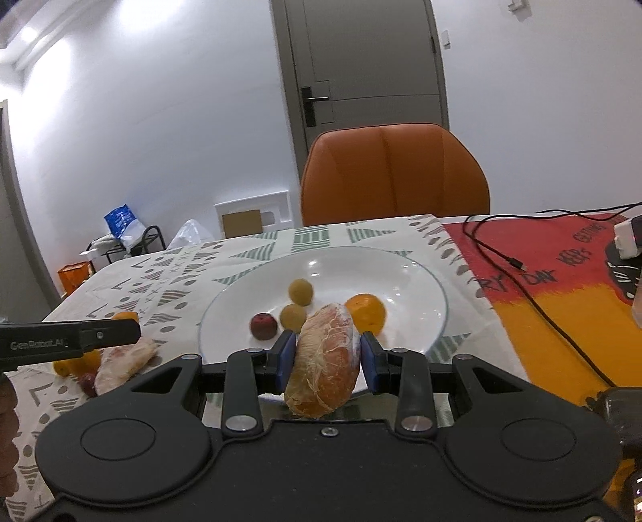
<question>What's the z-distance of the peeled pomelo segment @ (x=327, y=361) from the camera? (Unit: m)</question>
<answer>0.118 m</answer>
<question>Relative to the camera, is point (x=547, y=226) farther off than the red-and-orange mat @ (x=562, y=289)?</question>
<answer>yes</answer>
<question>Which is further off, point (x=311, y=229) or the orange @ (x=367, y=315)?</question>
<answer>point (x=311, y=229)</answer>
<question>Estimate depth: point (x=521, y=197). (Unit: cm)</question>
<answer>93.7 cm</answer>
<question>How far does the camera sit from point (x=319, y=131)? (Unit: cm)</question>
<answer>151.7 cm</answer>
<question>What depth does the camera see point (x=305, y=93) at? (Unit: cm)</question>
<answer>141.8 cm</answer>
